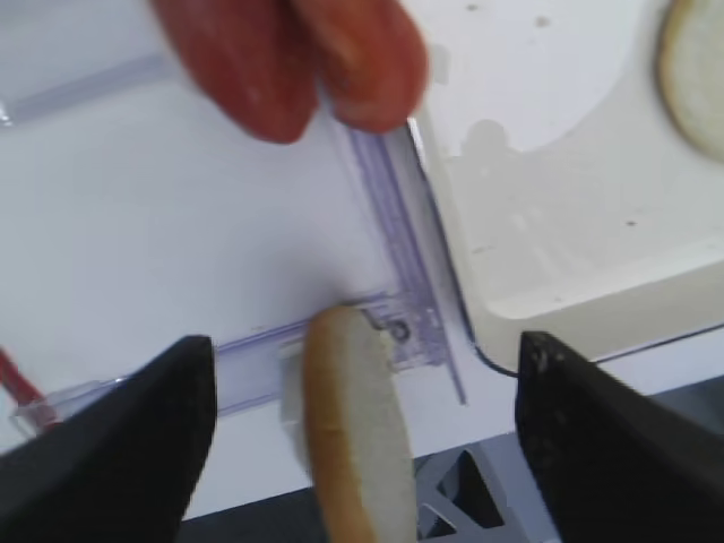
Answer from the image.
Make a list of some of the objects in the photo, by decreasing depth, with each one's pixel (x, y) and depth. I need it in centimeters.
red stick: [24, 393], 23.4 cm
white rectangular tray: [572, 206], 21.2 cm
clear plastic tray: [136, 217], 19.9 cm
beige round slice: [691, 59], 18.8 cm
beige round slice: [360, 454], 15.5 cm
red sausage: [372, 60], 13.1 cm
red sausage: [253, 59], 12.0 cm

